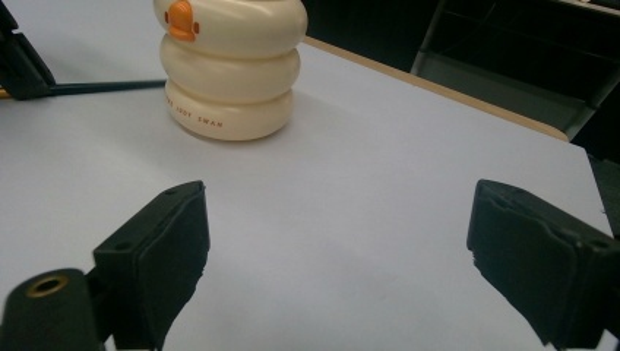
How far into the scene is the cup at 230,66, counting from the camera? [cm]
Answer:
~20.4 centimeters.
Give me the depth of the spot at 405,185. [cm]
Answer:
~24.6 centimeters.
Is the camera more than 30 centimeters away from the spot at 369,284? Write 1 for yes and 0 for no.
Answer:
0
Roughly how far is the spot at 278,323 from the cup at 230,66 in the actual scene? [cm]
Answer:
~15.4 centimeters.
how far away is the spot at 278,323 from the camera in this shot
[cm]
Answer:
~14.7 centimeters.
